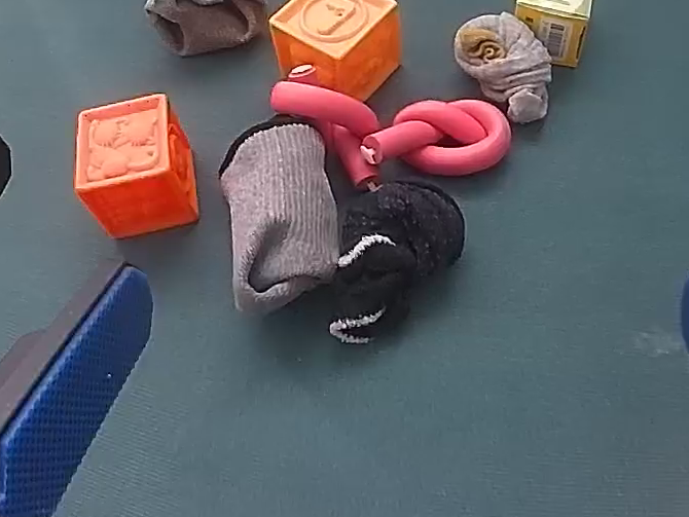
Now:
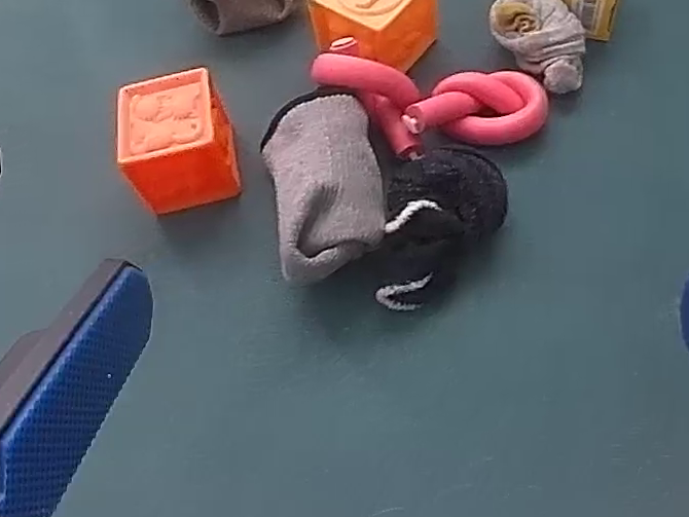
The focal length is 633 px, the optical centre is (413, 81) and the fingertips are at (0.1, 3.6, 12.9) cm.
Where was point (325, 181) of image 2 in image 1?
[278, 213]
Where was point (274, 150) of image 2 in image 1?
[230, 178]
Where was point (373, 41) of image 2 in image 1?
[333, 69]
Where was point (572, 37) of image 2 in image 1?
[537, 65]
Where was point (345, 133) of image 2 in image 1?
[299, 164]
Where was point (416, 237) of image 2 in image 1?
[369, 272]
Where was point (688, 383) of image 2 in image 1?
[649, 417]
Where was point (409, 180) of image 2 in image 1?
[364, 213]
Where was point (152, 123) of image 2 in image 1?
[110, 149]
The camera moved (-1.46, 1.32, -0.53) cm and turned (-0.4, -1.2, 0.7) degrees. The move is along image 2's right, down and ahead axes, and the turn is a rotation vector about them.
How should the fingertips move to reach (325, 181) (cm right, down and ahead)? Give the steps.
In image 1: (278, 213)
Lens distortion: too large to triangulate
Estimated depth ≈ 27.7 cm
Right of the camera = (x − centre x) × depth / focal length = (325 − 413) × 27.7 / 633 = -3.9 cm
Down from the camera = (y − centre y) × depth / focal length = (181 − 81) × 27.7 / 633 = 4.4 cm
Offset = (right, down, depth) − fingertips = (-3.9, 4.4, 27.7) − (0.1, 3.6, 12.9) = (-4.0, 0.8, 14.8) cm
Would the fingertips close on that exact spot? no
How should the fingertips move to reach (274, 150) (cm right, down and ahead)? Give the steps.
In image 1: (230, 178)
Lens distortion: too large to triangulate
Estimated depth ≈ 32.1 cm
Right of the camera ≈ -7.2 cm
Down from the camera ≈ 3.6 cm
Offset = (right, down, depth) − fingertips = (-7.2, 3.6, 32.1) − (0.1, 3.6, 12.9) = (-7.3, 0.0, 19.2) cm
Would the fingertips close on that exact spot? no
